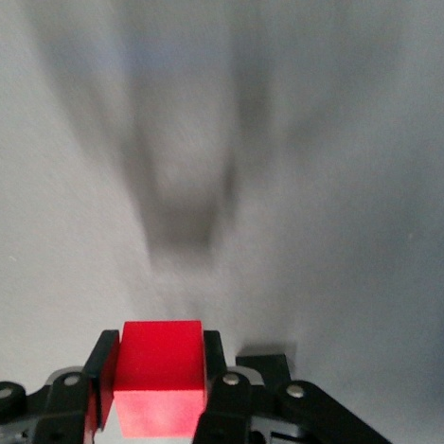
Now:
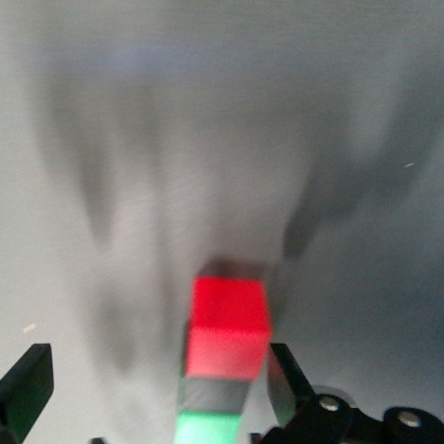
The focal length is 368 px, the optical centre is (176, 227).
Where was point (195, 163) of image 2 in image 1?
[243, 253]
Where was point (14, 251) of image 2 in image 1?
[103, 324]
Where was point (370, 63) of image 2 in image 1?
[370, 179]
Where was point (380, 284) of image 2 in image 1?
[394, 319]
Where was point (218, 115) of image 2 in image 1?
[259, 222]
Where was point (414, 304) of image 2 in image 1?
[423, 331]
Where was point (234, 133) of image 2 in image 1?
[272, 232]
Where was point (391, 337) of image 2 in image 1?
[408, 356]
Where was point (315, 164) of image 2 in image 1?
[335, 245]
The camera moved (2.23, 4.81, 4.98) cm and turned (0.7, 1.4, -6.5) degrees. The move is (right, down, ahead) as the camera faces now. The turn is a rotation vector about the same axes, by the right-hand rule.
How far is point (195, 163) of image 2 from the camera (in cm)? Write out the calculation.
Same point in image 1: (243, 253)
Lens distortion: small
With the camera's turn undone = (243, 253) rotated by (-0.7, -1.4, 6.5) degrees = (230, 264)
Disparity in y = 264 - 163 = 101 px
Pixels from centre = 264 - 227 = 37 px
Depth = (focal length · move down - pixels from centre · move ahead) / disparity = (368 · 4.81 - 37 · 4.98) / 101 = (1770.08 - 184.26) / 101 = 1585.82 / 101 = 15.7 cm
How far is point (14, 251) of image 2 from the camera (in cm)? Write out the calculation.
Same point in image 1: (103, 324)
Lens distortion: small
With the camera's turn undone = (103, 324) rotated by (-0.7, -1.4, 6.5) degrees = (82, 320)
Disparity in y = 320 - 251 = 69 px
Pixels from centre = 320 - 227 = 93 px
Depth = (focal length · move down - pixels from centre · move ahead) / disparity = (368 · 4.81 - 93 · 4.98) / 69 = (1770.08 - 463.14) / 69 = 1306.94 / 69 = 18.9 cm
